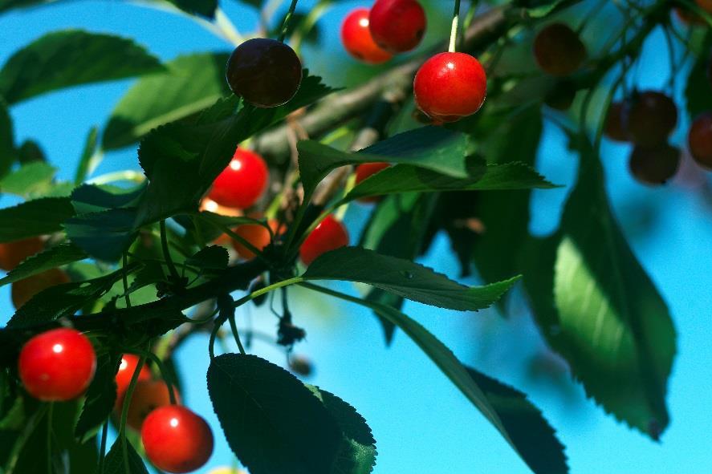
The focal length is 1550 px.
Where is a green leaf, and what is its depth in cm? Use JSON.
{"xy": [604, 307], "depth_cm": 45.7}
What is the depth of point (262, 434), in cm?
34.3
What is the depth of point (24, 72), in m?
0.476
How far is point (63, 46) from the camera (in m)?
0.477
